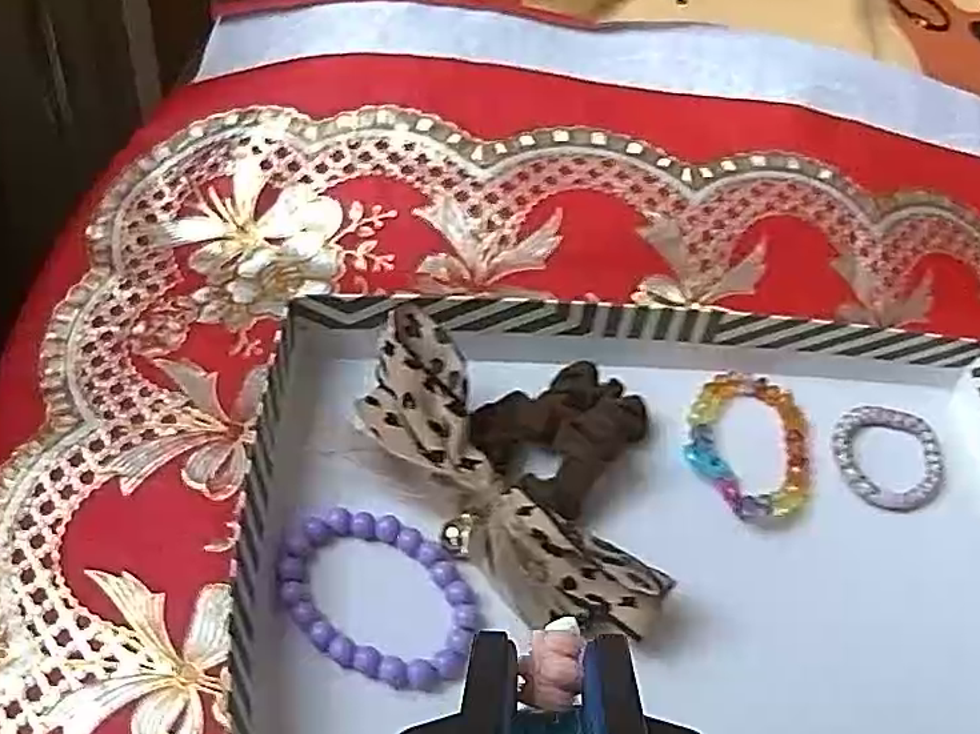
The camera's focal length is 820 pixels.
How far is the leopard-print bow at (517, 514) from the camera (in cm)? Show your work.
Physical size ≈ 13.7 cm
Edges: (377, 363), (632, 638)
Size in the image = sqrt((632 - 377)^2 + (638 - 363)^2) = 375 px
Depth = focal length * physical size / size in the image = 820 * 13.7 / 375 = 30.0 cm
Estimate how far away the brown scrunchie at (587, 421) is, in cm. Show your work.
Physical size ≈ 4.8 cm
Edges: (514, 391), (611, 467)
Size in the image = sqrt((611 - 514)^2 + (467 - 391)^2) = 123 px
Depth = focal length * physical size / size in the image = 820 * 4.8 / 123 = 32.0 cm
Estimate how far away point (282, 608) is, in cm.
27.1
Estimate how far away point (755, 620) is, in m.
0.302
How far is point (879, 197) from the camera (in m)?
0.424
